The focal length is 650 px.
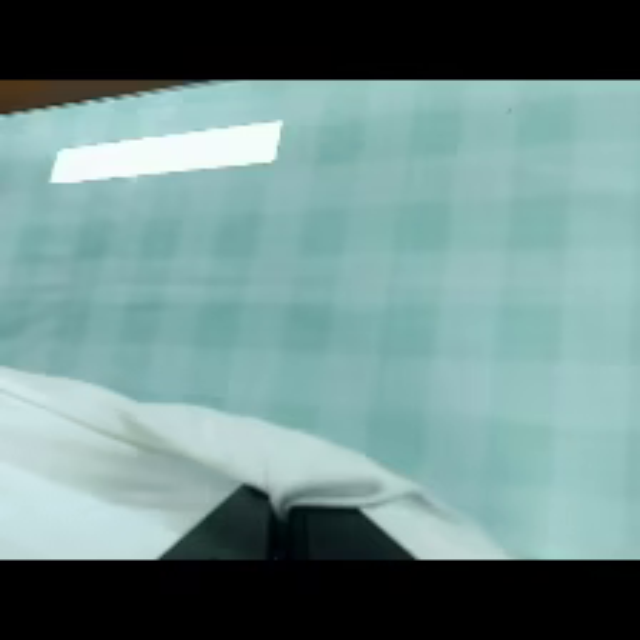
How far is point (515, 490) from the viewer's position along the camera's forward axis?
38.9 centimetres

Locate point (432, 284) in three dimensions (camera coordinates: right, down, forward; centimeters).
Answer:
(10.8, -5.0, 45.5)

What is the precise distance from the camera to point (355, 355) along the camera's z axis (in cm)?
45.9

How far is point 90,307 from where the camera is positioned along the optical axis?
573 millimetres

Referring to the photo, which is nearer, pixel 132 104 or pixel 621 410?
pixel 621 410

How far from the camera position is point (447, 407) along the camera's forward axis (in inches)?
16.59

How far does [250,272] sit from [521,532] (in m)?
0.27

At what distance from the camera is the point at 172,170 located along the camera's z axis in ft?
1.93

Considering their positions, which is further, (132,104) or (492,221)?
(132,104)

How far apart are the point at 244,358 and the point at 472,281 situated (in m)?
0.17

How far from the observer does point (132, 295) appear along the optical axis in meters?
0.56

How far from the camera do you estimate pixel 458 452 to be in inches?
16.14

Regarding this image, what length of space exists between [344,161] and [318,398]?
0.20m

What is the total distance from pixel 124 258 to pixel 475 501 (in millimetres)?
358

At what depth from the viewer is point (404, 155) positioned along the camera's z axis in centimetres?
49.9

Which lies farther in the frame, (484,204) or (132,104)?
(132,104)

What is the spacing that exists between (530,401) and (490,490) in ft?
0.20

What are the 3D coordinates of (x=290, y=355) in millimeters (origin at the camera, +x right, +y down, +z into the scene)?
(9, 0, 480)

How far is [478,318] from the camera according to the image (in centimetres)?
43.2

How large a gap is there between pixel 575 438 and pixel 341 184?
257 mm

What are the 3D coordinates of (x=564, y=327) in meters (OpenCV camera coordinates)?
(0.178, -0.018, 0.408)
